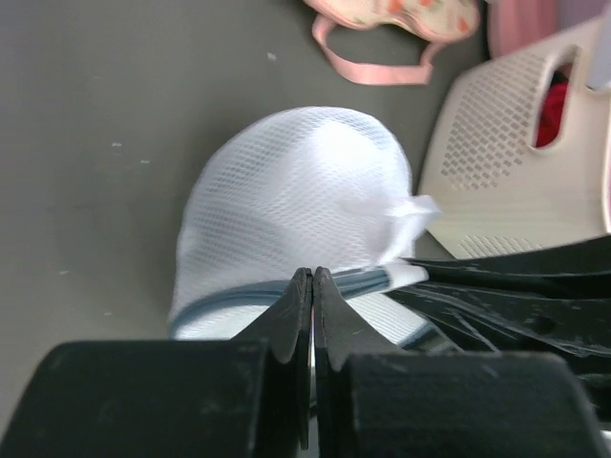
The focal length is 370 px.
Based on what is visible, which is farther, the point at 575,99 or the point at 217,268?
the point at 575,99

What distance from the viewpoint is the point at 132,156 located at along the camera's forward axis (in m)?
0.265

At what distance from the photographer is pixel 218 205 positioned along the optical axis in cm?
21.7

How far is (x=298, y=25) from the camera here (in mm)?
349

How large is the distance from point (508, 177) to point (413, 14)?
0.193 meters

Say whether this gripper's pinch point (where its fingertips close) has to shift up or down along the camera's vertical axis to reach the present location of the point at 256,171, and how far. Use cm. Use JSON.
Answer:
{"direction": "up", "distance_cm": 5.3}

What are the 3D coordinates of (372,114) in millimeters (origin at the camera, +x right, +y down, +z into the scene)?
(68, -126, 408)

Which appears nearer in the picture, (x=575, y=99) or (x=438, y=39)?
(x=575, y=99)

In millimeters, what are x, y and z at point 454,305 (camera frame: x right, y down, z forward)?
(69, 36, 178)

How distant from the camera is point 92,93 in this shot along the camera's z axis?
250 millimetres

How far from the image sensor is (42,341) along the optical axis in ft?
0.774

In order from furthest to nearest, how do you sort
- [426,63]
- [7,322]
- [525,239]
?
[426,63], [525,239], [7,322]

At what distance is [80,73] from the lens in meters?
0.246

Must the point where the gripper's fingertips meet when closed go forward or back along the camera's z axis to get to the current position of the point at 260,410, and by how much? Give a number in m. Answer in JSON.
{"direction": "back", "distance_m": 0.114}

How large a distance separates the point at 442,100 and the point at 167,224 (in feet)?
1.251

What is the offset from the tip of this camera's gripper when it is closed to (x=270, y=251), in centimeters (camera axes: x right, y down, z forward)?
(-2.1, -0.8, 4.2)

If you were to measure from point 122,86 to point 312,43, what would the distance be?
185 mm

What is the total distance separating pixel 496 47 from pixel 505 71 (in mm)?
136

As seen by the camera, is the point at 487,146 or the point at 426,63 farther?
the point at 426,63

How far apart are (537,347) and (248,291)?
13.1 cm

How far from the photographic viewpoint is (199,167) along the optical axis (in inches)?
11.61

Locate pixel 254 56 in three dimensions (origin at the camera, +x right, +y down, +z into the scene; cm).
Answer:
(-4.9, -15.0, 32.2)

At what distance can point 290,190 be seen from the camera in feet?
0.666

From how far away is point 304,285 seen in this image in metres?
0.122

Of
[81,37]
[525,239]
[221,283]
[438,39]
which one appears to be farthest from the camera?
[438,39]

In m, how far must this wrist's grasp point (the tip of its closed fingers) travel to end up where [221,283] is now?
0.071

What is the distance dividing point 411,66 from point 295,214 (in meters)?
0.337
